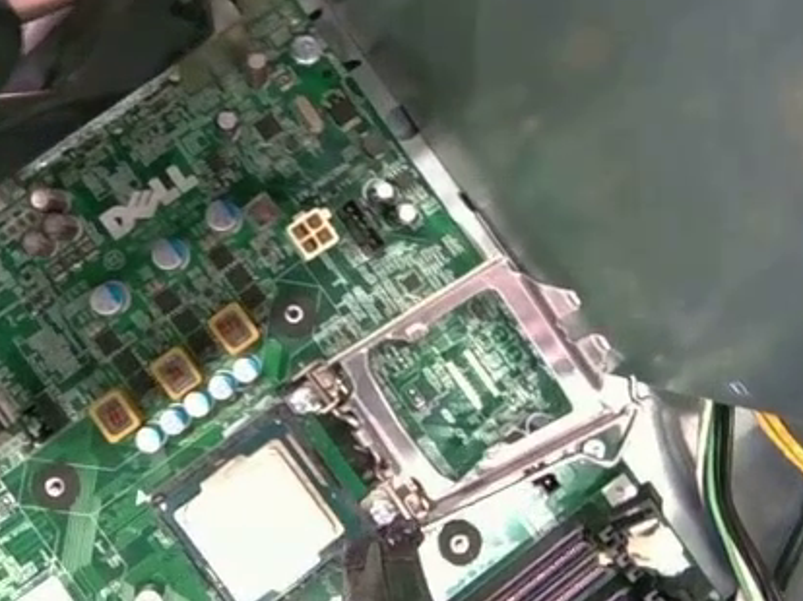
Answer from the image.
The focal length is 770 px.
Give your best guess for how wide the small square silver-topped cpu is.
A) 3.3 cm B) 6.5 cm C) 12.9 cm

A

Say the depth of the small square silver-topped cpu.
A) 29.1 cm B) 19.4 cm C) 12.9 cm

B

